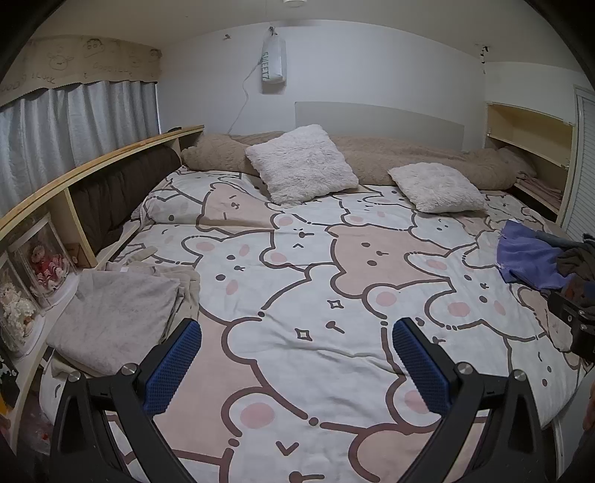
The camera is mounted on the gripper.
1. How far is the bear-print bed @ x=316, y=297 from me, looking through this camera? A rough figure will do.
I'd say 46 cm.
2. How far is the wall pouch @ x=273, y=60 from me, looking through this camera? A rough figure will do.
I'd say 87 cm.
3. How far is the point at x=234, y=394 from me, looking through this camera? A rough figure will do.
I'd say 28 cm.
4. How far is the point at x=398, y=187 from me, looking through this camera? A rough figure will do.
I'd say 99 cm.
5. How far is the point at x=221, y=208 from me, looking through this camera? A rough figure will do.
I'd say 72 cm.
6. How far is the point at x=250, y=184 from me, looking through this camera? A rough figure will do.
I'd say 95 cm.
